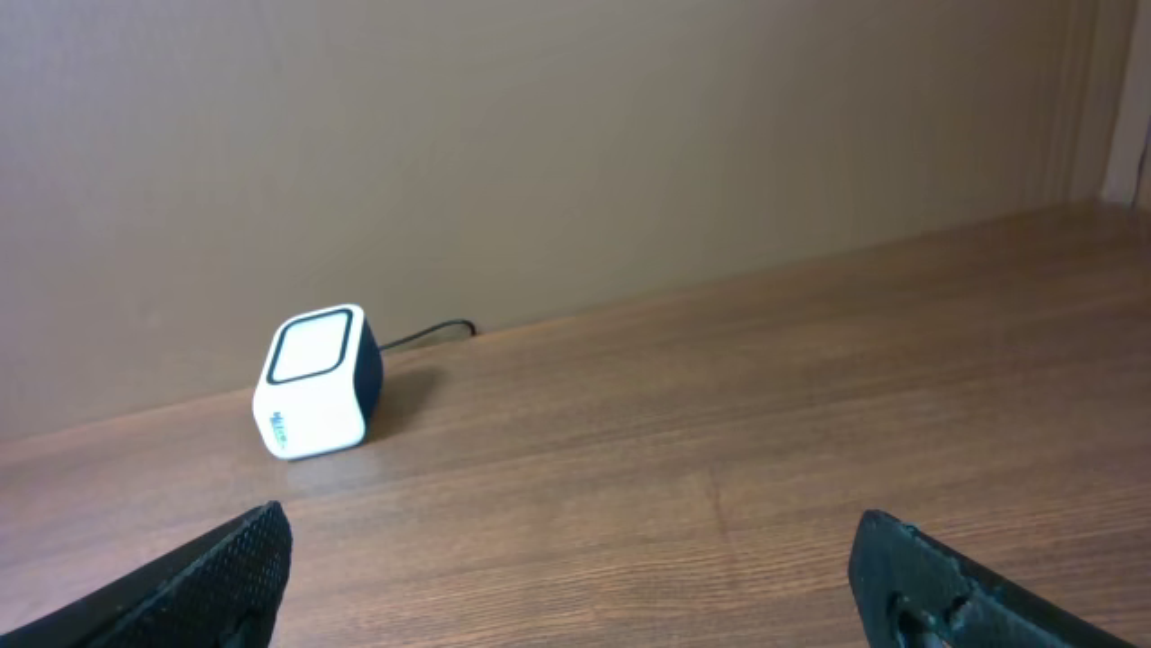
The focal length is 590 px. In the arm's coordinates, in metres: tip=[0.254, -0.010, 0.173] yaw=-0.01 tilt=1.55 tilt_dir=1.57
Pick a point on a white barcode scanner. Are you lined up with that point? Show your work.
White barcode scanner: at (321, 378)
Going straight down, the gripper lands: below the image
Offset right in the image ~ -0.244 m
Offset up in the image ~ 0.343 m
Image right, in the arm's axes = (cos(yaw), sin(yaw)) = (cos(-0.01), sin(-0.01)) = (1.000, -0.010)
Image up, in the arm's axes = (-sin(yaw), cos(yaw)) = (0.010, 1.000)
Move = offset right * image right + offset up * image up = -0.244 * (1.000, -0.010) + 0.343 * (0.010, 1.000) = (-0.241, 0.345) m
Target = tip + move = (0.254, -0.010) + (-0.241, 0.345) = (0.013, 0.335) m
Distance to move = sqrt((-0.241)**2 + 0.345**2) = 0.421 m
Lined up (within 0.02 m)? 0.421 >= 0.02, so no
